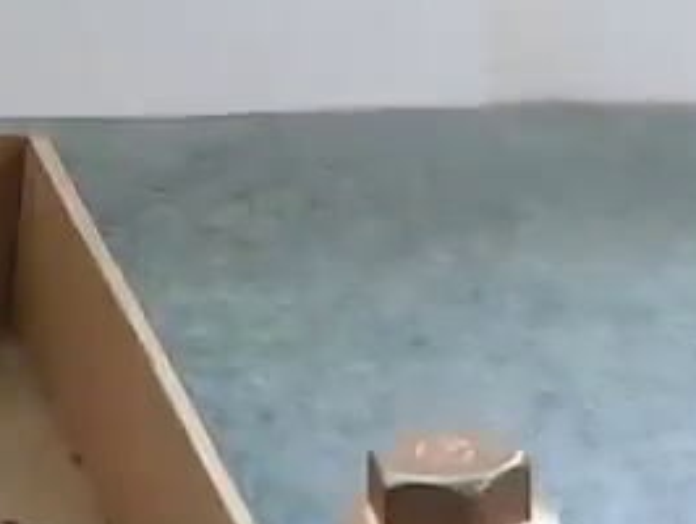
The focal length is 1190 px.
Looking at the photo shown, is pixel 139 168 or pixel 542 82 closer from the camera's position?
pixel 139 168

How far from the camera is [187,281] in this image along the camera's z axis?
1.351 feet

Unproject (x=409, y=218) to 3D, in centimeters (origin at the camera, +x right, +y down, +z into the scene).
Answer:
(2.5, -1.8, 48.8)

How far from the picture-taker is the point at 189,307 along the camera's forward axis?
1.314 ft

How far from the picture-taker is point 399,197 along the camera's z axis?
0.500m

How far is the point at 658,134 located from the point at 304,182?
0.235m

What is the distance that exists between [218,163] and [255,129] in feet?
0.119

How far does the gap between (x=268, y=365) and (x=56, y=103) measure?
17.2 centimetres

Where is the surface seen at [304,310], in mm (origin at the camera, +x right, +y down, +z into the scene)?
(-15, 17, 418)

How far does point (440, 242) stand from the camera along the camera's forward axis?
0.481 m

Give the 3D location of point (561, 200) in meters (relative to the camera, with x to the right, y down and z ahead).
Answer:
(0.097, -0.028, 0.538)

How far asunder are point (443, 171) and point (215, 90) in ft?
0.341

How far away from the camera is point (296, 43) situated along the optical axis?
529mm

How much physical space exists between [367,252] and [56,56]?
0.481 ft

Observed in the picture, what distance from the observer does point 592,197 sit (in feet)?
1.804

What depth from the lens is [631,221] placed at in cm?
54.3

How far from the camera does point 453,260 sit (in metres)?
0.473

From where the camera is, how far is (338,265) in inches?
17.54

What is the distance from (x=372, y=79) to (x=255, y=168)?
98mm
